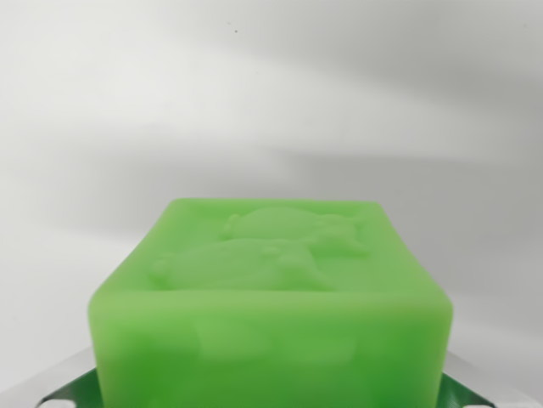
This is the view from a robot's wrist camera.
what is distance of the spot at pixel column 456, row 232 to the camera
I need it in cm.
18.0 centimetres

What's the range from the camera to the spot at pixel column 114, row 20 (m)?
0.158 metres

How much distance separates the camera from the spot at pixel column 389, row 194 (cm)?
17.6 centimetres

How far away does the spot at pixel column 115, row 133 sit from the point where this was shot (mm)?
169 millimetres

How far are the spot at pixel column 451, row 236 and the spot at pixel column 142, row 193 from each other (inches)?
5.1 inches

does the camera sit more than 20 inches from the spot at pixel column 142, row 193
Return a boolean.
False

